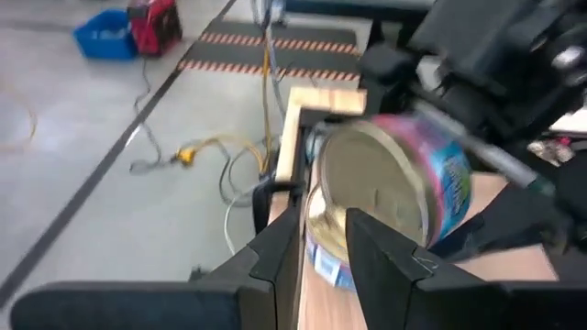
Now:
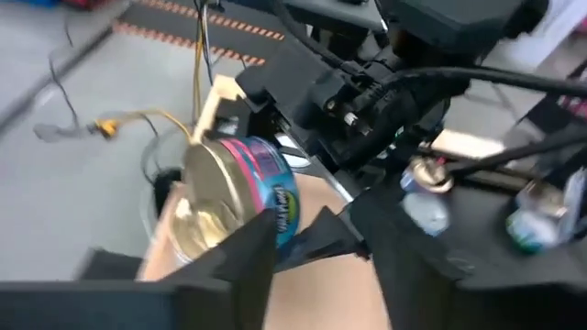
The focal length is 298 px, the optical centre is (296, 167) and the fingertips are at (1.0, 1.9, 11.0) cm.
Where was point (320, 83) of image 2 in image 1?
[517, 22]
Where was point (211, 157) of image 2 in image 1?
[365, 136]
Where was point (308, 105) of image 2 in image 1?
[499, 51]
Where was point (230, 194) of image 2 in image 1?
[402, 172]
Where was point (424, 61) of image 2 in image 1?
out of view
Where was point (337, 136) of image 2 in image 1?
[516, 97]
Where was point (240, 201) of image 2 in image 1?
[418, 176]
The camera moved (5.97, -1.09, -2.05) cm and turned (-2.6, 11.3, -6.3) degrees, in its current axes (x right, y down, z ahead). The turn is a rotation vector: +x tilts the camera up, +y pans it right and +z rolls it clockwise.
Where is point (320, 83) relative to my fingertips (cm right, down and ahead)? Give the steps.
Match in image 1: (517, 22)
Lens distortion: small
Corrected for the turn = (517, 22) rotated by (2.6, -11.3, 6.3) degrees = (453, 43)
Disparity in x = 453 - 320 = 133 px
Pixels from centre = 453 - 296 = 157 px
Depth = (focal length * move right - pixels from centre * move ahead) / disparity = (298 * 5.97 - 157 * (-2.05)) / 133 = (1779.06 - (-321.85)) / 133 = 2100.91 / 133 = 15.8 cm
Right of the camera = (x - centre x) * depth / focal length = (320 - 296) * 15.8 / 298 = 1.3 cm
Down from the camera = (y - centre y) * depth / focal length = (83 - 167) * 15.8 / 298 = -4.5 cm
Offset = (right, down, depth) - fingertips = (1.3, -4.5, 15.8) - (1.0, 1.9, 11.0) = (0.3, -6.4, 4.8) cm
Between the fingers? no
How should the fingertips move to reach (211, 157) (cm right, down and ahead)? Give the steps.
Match in image 1: (365, 136)
Lens distortion: small
Corrected for the turn = (365, 136) rotated by (2.6, -11.3, 6.3) degrees = (309, 128)
Disparity in x = 309 - 211 = 98 px
Pixels from centre = 309 - 296 = 13 px
Depth = (focal length * move right - pixels from centre * move ahead) / disparity = (298 * 5.97 - 13 * (-2.05)) / 98 = (1779.06 - (-26.65)) / 98 = 1805.71 / 98 = 18.4 cm
Right of the camera = (x - centre x) * depth / focal length = (211 - 296) * 18.4 / 298 = -5.2 cm
Down from the camera = (y - centre y) * depth / focal length = (157 - 167) * 18.4 / 298 = -0.6 cm
Offset = (right, down, depth) - fingertips = (-5.2, -0.6, 18.4) - (1.0, 1.9, 11.0) = (-6.2, -2.5, 7.4) cm
Between the fingers? no
